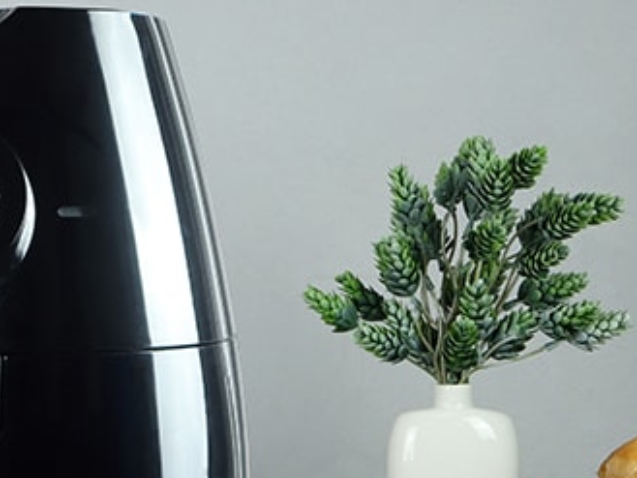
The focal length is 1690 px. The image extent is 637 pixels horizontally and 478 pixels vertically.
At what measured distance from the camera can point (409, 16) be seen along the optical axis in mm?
2338

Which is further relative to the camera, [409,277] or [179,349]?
[409,277]

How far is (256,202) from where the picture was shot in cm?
236

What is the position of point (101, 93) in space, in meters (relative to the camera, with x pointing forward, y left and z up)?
(0.65, 0.08, 0.06)

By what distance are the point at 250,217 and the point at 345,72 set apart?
0.24 m

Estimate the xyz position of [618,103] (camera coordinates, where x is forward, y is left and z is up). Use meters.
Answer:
(2.34, -0.41, 0.18)

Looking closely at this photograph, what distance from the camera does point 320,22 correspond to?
2340mm

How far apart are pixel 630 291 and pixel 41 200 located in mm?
1838

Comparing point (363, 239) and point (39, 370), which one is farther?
point (363, 239)

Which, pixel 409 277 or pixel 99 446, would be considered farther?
pixel 409 277

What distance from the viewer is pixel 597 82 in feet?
7.67

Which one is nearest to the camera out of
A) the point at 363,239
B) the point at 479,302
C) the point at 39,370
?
the point at 39,370

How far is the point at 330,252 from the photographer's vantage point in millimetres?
2354

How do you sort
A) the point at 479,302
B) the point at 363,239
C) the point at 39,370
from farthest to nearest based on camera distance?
the point at 363,239, the point at 479,302, the point at 39,370

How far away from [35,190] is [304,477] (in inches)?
71.6

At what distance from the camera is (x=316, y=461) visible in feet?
7.88

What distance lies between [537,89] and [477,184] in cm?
109

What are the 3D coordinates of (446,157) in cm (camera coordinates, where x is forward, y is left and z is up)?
(234, -18, 11)

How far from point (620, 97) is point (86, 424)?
181cm

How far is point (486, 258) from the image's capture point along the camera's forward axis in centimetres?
126

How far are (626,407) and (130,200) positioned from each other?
6.04 ft

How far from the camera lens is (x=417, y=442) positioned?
1.24m

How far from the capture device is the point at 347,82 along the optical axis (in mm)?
2344
